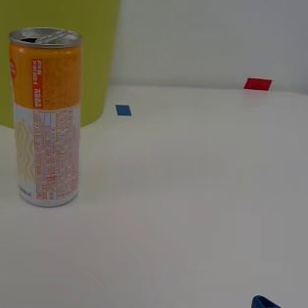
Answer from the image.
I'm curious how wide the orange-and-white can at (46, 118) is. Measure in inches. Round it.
Around 2in
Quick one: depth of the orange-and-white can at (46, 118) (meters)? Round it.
Around 0.28m
